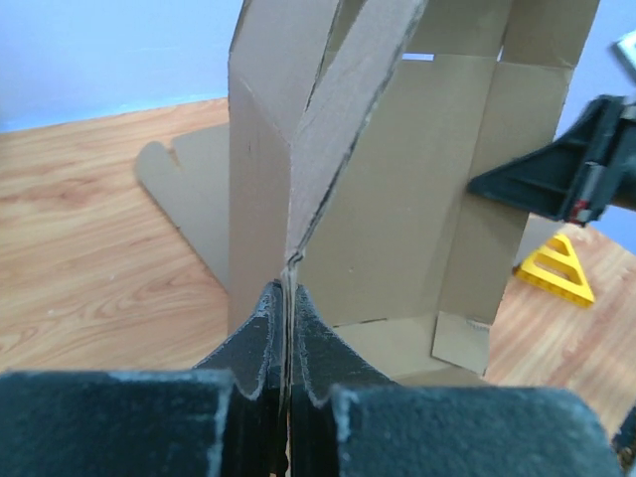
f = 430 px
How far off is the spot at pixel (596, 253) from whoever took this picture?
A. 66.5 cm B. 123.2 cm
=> A
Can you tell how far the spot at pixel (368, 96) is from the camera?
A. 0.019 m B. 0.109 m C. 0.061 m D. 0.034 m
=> B
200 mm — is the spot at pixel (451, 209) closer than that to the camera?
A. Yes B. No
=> B
